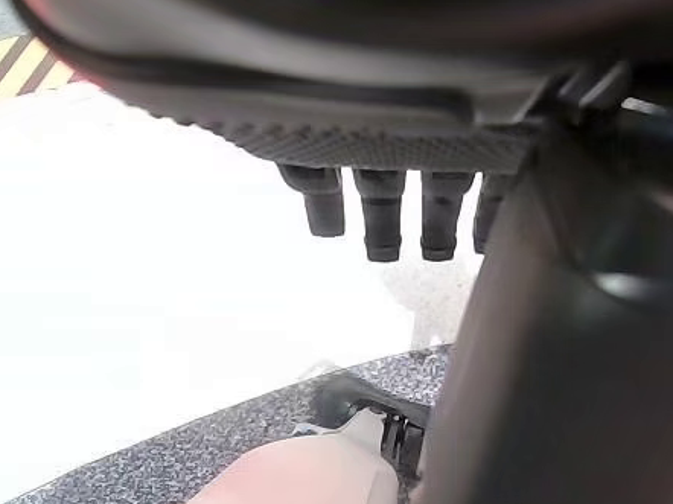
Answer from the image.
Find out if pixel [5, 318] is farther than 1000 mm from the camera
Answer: No
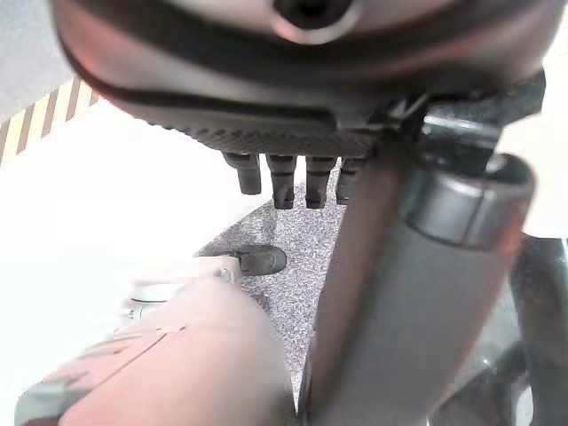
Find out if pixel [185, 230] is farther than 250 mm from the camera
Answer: Yes
